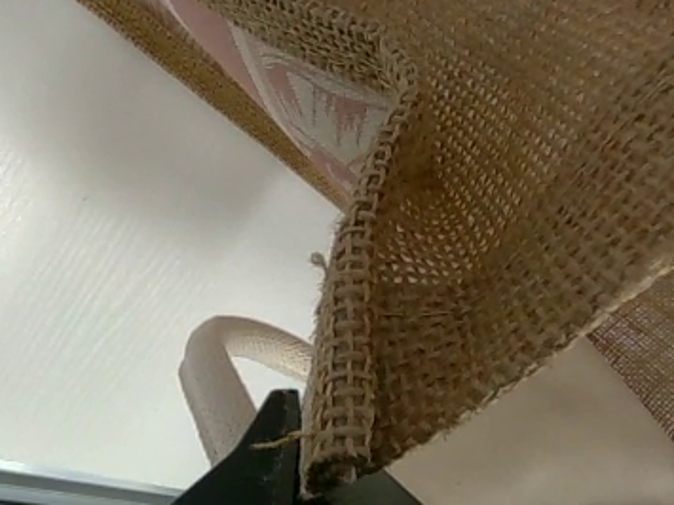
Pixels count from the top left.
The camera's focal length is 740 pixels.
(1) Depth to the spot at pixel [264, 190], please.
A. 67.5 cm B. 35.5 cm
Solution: B
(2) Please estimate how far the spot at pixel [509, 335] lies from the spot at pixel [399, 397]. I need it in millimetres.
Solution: 13 mm
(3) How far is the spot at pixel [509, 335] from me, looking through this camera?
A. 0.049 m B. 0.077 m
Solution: B
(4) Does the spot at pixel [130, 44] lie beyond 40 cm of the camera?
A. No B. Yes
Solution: A
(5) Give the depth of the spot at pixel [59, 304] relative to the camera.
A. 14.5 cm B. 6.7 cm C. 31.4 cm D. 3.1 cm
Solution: C
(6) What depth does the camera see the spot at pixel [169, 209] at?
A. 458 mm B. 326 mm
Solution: B
